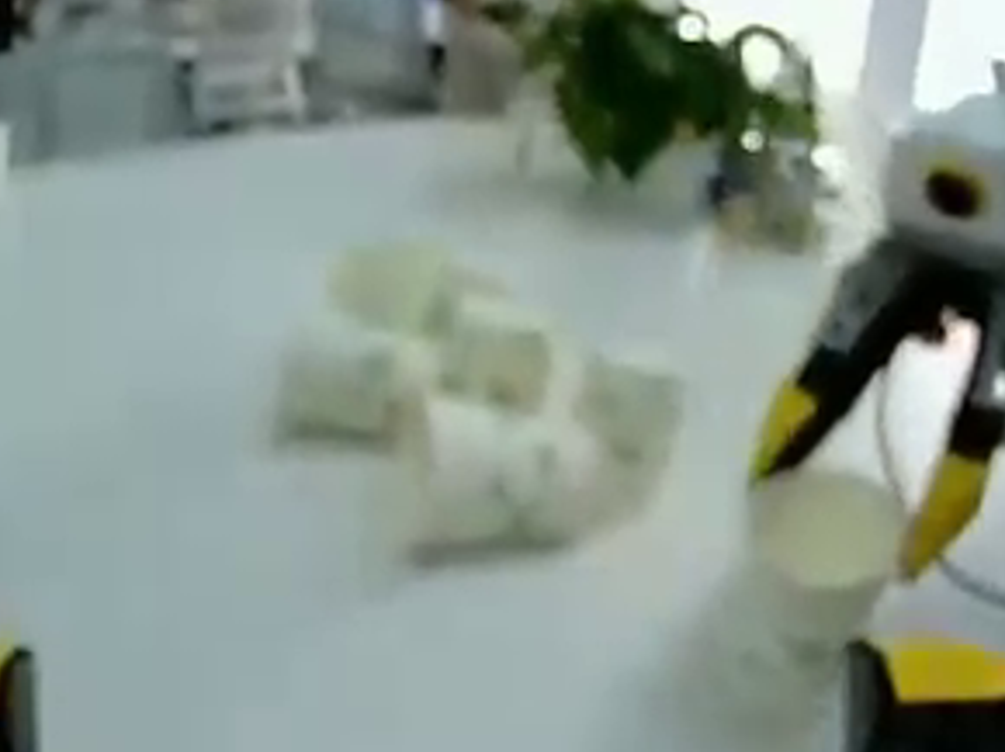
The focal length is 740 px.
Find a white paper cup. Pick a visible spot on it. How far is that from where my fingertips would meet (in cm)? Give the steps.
Where the fingertips would meet: pixel (408, 624), depth ≈ 12.4 cm
White paper cup: pixel (358, 379), depth ≈ 40.2 cm
Forward = object depth - fingertip depth = 40.2 - 12.4 = 27.8 cm
Right of the fingertips ≈ -3.2 cm
Down from the fingertips ≈ -2.9 cm
Total distance = sqrt(forward^2 + right^2 + down^2) = sqrt(27.8^2 + (-3.2)^2 + (-2.9)^2) = 28.1 cm
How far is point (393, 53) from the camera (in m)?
3.095
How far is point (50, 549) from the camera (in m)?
0.313
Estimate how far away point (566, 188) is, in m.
1.019
